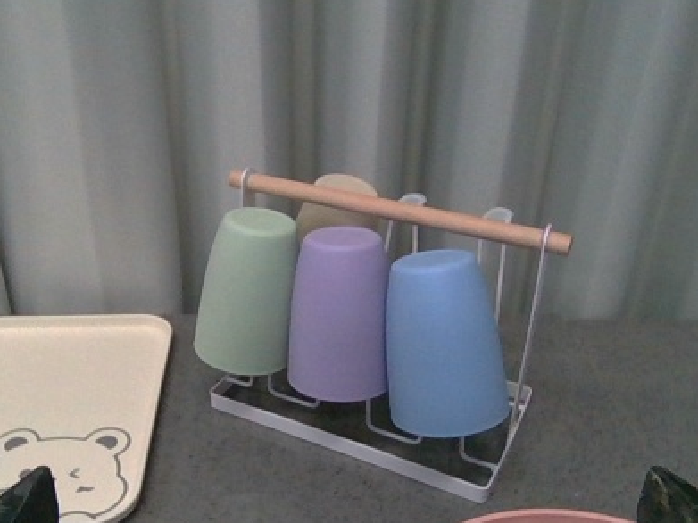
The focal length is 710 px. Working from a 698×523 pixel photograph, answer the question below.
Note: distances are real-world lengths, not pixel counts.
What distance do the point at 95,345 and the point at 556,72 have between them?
1.614ft

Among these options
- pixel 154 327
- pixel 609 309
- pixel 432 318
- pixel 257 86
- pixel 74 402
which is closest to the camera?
pixel 432 318

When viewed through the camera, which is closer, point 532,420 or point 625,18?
point 532,420

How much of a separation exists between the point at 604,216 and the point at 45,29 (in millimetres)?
529

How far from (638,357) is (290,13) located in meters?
0.442

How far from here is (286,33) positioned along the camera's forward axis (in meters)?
0.631

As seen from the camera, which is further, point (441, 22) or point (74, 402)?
point (441, 22)

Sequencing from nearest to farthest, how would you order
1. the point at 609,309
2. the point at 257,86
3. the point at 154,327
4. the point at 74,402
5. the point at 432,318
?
the point at 432,318, the point at 74,402, the point at 257,86, the point at 154,327, the point at 609,309

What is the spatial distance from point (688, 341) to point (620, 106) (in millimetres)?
235

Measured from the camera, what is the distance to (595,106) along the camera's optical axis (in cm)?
68.8

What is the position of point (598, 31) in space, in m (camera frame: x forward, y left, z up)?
(0.664, -0.216, 0.199)

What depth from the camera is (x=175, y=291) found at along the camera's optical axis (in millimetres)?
707

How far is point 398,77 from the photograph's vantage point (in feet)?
2.119

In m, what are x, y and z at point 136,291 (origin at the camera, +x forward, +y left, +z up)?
(0.693, 0.212, -0.030)

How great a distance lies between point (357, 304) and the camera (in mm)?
469

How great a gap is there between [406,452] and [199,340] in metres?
0.176

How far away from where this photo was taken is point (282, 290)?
50.0 centimetres

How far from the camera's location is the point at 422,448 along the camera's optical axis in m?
0.529

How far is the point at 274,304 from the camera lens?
500 millimetres

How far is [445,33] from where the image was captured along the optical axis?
0.661 meters

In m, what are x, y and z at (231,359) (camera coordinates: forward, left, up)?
(0.507, 0.086, -0.071)

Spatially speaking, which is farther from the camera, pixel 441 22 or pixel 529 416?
pixel 441 22

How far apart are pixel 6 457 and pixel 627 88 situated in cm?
60.6
